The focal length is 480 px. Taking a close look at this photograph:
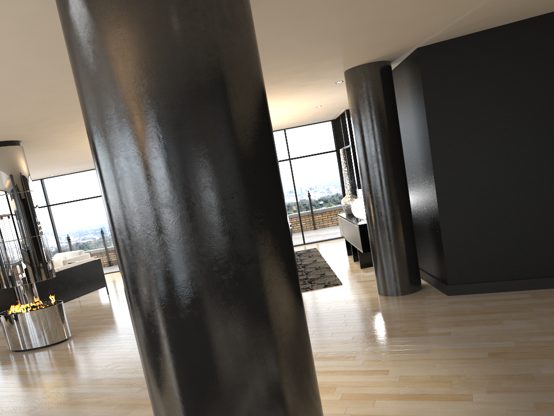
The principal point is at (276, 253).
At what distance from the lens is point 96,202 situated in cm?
1244

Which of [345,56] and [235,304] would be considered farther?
[345,56]

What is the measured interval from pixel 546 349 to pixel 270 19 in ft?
10.5

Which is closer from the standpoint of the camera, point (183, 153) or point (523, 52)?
point (183, 153)

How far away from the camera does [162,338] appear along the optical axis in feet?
7.15

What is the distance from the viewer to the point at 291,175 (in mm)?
11126

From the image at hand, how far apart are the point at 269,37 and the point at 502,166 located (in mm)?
2838

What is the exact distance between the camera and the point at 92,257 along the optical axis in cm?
1266

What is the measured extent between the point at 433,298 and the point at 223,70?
4131 mm

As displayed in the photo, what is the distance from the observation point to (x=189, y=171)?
2.07 metres

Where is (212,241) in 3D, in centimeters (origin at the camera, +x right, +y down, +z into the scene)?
(-29, -5, 213)

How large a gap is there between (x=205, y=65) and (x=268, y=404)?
158cm

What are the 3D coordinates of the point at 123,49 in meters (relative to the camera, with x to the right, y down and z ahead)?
(-0.64, -0.84, 1.97)

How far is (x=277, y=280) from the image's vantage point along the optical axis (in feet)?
7.61

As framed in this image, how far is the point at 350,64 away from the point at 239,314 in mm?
4038

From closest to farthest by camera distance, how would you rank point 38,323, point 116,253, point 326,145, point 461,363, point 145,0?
1. point 145,0
2. point 116,253
3. point 461,363
4. point 38,323
5. point 326,145

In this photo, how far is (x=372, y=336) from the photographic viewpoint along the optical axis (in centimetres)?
465

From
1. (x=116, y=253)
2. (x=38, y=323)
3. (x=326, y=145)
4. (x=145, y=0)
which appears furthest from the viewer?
(x=326, y=145)

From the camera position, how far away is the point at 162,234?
2.09m

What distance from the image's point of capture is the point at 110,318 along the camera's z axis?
743 centimetres

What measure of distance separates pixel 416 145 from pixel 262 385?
168 inches

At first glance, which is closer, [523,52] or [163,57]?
[163,57]

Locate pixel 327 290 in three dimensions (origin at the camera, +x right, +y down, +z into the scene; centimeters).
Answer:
(71, 52, 670)
